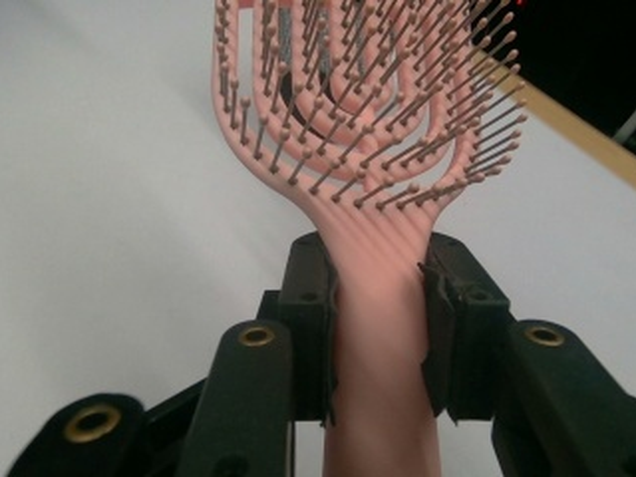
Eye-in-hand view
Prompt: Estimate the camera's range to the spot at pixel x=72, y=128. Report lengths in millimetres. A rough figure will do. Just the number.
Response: 260

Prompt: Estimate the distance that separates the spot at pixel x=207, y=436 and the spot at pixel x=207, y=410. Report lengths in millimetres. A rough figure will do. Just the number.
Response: 5

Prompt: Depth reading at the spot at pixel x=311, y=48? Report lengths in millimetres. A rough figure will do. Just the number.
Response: 88

